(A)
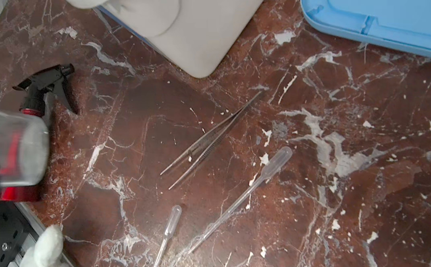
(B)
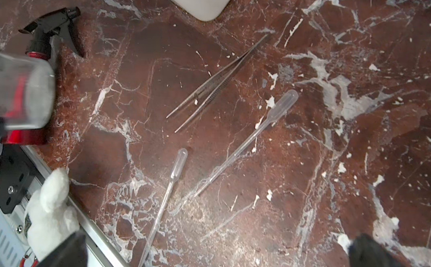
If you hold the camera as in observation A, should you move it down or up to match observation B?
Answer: Down.
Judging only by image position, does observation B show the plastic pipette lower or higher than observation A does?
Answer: Higher.
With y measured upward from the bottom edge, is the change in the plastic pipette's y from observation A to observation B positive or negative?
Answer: Positive.
